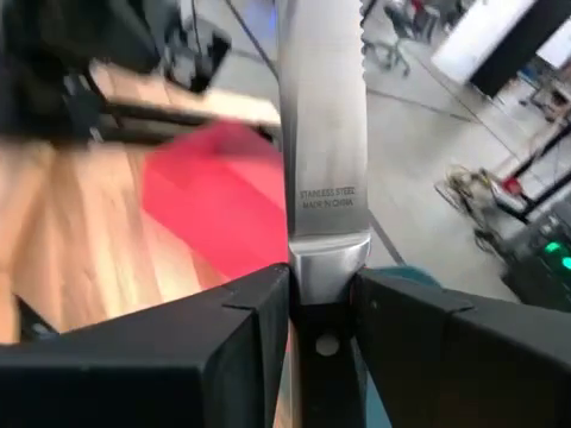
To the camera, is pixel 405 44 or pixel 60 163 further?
pixel 405 44

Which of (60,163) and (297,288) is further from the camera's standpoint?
(60,163)

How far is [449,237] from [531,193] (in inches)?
52.88

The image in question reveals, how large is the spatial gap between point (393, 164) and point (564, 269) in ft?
4.357

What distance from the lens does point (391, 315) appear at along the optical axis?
0.080m

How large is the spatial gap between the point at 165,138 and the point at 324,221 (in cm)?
48.4

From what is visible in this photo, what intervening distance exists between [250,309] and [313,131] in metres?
0.057

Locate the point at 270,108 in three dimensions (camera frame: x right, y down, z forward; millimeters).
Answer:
(-29, -207, 760)

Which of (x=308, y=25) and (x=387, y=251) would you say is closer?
(x=308, y=25)

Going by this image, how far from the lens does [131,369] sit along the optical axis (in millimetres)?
36

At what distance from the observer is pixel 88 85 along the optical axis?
483mm

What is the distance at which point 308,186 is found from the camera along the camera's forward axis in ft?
0.343

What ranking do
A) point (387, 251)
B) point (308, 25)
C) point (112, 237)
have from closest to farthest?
1. point (308, 25)
2. point (112, 237)
3. point (387, 251)

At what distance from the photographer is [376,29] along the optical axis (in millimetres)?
4958

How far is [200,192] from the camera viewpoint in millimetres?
514

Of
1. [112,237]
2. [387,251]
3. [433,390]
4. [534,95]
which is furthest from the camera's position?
[534,95]

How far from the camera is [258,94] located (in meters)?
2.753

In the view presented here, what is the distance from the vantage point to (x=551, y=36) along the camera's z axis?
483.2 centimetres

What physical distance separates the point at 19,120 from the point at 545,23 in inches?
239.55

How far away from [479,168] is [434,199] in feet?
3.927

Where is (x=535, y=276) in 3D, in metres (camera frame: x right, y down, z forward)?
(1.570, 0.392, 2.381)

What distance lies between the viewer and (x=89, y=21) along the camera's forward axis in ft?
0.774

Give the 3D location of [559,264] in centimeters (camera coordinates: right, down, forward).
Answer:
(165.1, 30.5, 228.3)
